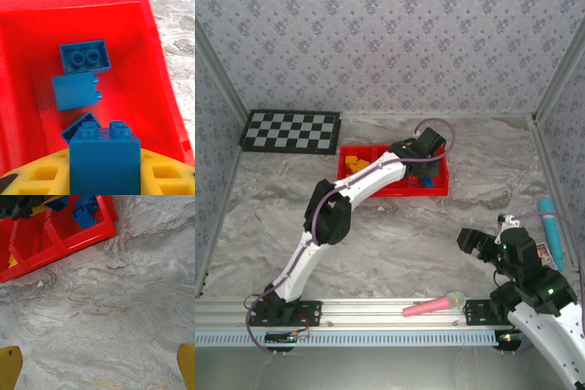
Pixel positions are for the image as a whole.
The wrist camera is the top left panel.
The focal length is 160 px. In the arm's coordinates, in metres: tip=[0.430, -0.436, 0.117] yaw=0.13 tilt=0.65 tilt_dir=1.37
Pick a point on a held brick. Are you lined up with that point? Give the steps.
Held brick: at (104, 156)
Spot straight below the gripper: (104, 157)
Error right in the picture: about -0.006 m
Error up in the picture: about 0.006 m
Picture right, in the arm's axes = (cos(yaw), sin(yaw)) = (cos(0.13), sin(0.13)) = (0.992, 0.130)
Picture up, in the arm's axes = (-sin(yaw), cos(yaw)) = (-0.130, 0.992)
Move = error right * picture right + error up * picture up = -0.006 * (0.992, 0.130) + 0.006 * (-0.130, 0.992) = (-0.007, 0.005) m
New position = tip + move = (0.430, -0.436) + (-0.007, 0.005) = (0.423, -0.431) m
Length of the move = sqrt((-0.007)^2 + 0.005^2) = 0.009 m
Lined up (within 0.02 m)? 0.009 < 0.02, so yes
